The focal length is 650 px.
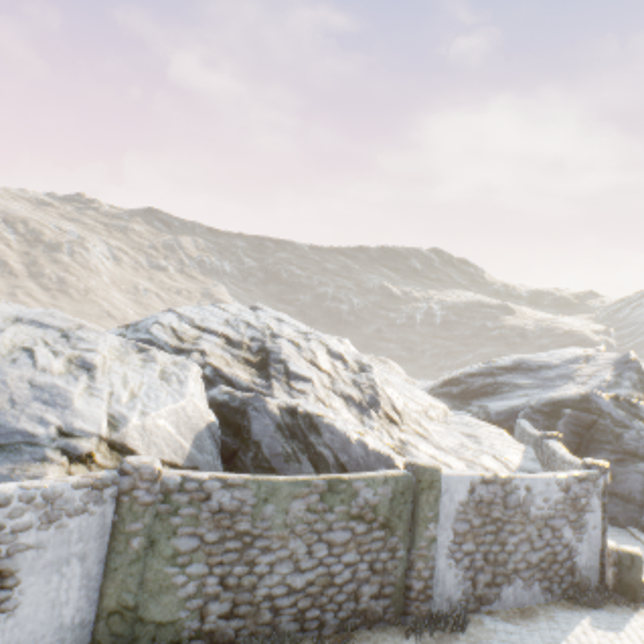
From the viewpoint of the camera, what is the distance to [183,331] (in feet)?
76.7

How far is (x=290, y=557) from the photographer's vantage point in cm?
1400

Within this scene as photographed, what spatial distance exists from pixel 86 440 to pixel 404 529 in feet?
22.7

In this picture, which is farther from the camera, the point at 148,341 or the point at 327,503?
the point at 148,341

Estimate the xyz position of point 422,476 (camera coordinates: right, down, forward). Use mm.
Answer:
(2308, 3287, 15219)

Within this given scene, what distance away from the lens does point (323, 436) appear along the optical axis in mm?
17423

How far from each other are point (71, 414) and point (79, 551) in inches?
109

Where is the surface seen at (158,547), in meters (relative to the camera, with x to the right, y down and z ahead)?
(-2.82, 3.84, 12.81)

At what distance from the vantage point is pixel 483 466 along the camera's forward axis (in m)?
22.6

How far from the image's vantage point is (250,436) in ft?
56.2

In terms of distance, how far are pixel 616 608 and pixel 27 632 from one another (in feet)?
43.8

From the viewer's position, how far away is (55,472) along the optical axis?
1266 cm

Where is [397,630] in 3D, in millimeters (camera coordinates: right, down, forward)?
(1685, 6227, 14949)

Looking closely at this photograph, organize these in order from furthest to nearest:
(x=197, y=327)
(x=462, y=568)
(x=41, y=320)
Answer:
(x=197, y=327), (x=41, y=320), (x=462, y=568)

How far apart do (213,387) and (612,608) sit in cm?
1197

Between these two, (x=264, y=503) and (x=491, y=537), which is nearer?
(x=264, y=503)

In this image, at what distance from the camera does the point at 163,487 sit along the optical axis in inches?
503

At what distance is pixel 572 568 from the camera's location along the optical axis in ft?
57.9

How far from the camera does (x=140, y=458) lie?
12861 millimetres

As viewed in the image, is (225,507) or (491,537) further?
(491,537)

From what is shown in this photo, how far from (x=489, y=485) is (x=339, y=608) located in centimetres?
445

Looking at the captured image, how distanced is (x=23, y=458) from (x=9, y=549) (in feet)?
5.72

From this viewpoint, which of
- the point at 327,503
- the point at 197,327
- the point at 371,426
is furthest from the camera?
the point at 197,327
